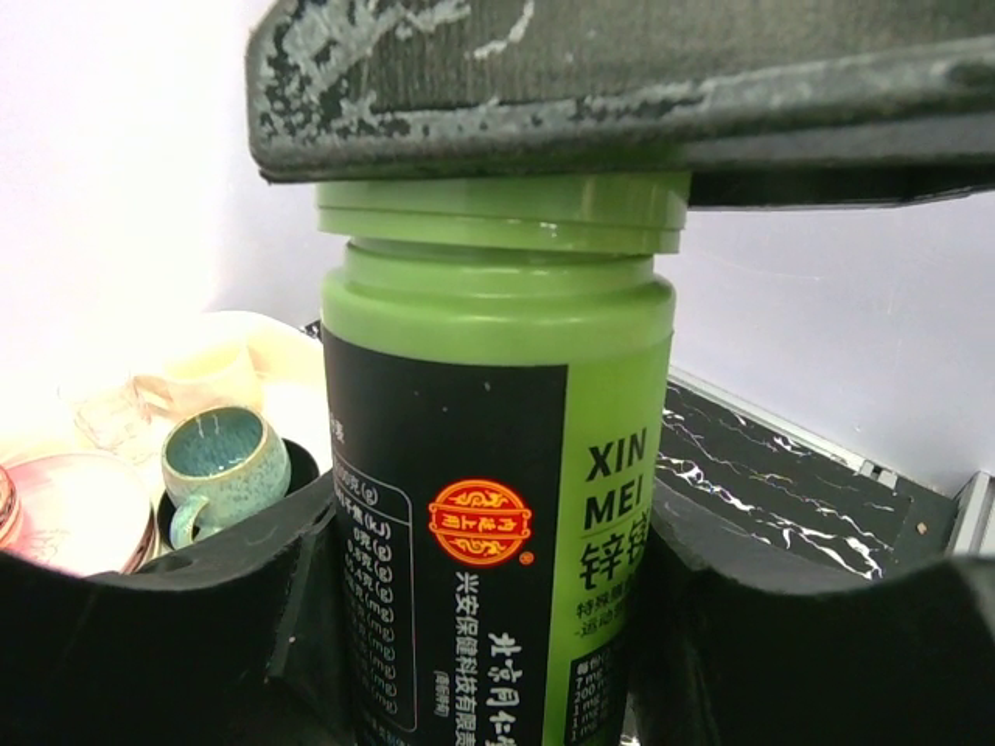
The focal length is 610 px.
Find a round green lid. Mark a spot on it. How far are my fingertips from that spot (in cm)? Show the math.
Where the fingertips would meet: at (492, 457), depth ≈ 14.9 cm
Round green lid: at (602, 213), depth ≈ 6.6 cm
Ahead = object depth − fingertip depth = 6.6 − 14.9 = -8.3 cm
Right of the fingertips ≈ 1.3 cm
Down from the fingertips ≈ -3.7 cm
Straight-line distance = √(ahead² + right² + down²) = √((-8.3)² + 1.3² + (-3.7)²) = 9.2 cm
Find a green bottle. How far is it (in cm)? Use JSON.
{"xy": [499, 310], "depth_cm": 6.7}
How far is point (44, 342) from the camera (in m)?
0.572
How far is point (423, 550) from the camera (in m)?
0.078
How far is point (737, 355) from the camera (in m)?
0.727
